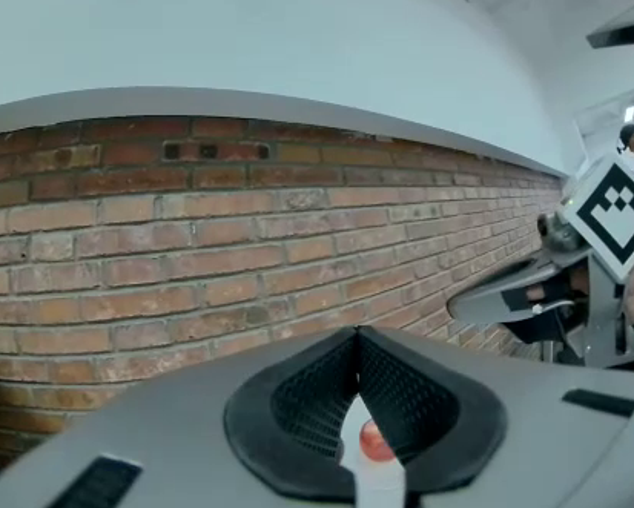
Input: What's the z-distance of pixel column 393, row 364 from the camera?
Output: I'd say 8.3 cm.
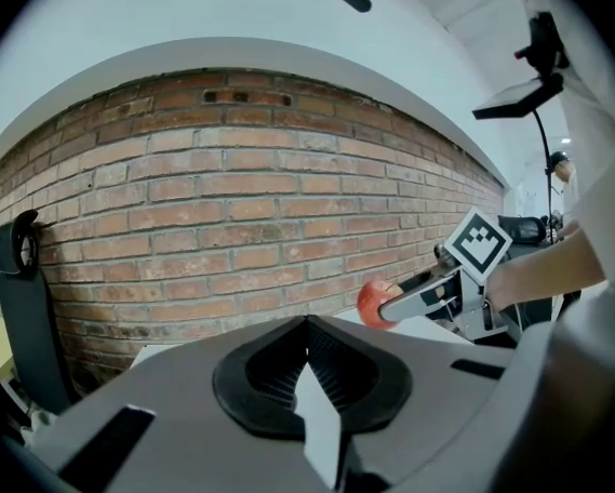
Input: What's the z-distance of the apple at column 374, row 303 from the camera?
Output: I'd say 21.5 cm.
